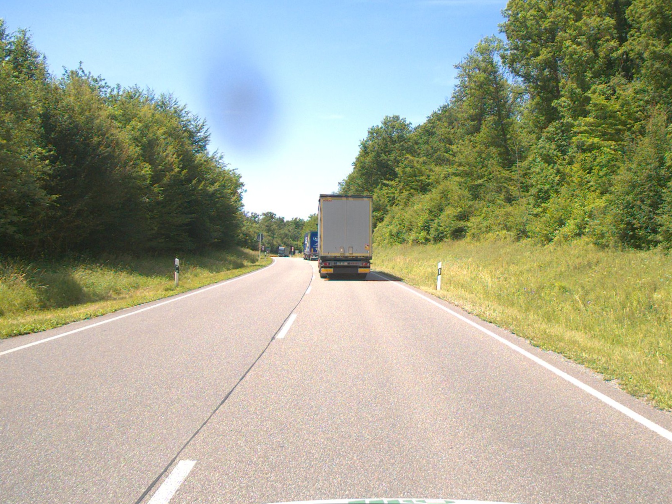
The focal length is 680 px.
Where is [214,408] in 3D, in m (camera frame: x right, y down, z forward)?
(-1.16, 1.42, 6.53)

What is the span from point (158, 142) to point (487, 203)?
1251 inches

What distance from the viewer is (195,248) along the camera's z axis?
62.4 meters

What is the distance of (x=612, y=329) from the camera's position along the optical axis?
12.7 meters

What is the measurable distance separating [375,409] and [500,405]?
4.08ft

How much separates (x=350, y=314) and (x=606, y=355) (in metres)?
7.17

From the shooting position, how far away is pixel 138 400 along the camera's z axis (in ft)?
22.5

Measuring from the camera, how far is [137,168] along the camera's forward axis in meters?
38.2

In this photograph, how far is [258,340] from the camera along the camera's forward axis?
1134cm

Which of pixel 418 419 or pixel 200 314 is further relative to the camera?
pixel 200 314

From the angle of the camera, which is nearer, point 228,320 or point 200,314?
point 228,320

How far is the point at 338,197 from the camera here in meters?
31.9

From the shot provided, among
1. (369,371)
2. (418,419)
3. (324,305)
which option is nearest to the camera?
(418,419)

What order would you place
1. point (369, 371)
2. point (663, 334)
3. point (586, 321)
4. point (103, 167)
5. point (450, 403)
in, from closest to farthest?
point (450, 403)
point (369, 371)
point (663, 334)
point (586, 321)
point (103, 167)

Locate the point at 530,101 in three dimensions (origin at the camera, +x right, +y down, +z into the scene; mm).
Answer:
(15524, -11449, 53526)

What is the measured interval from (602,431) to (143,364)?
5.83 m

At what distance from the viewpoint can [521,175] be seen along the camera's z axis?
182ft

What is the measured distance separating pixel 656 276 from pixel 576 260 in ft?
25.6

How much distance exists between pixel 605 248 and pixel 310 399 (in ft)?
71.7

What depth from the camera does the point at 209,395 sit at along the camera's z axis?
285 inches

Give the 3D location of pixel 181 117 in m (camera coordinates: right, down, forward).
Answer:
(-13.50, -11.22, 60.08)

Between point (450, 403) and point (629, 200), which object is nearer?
point (450, 403)

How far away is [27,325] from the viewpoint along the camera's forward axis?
13.0m
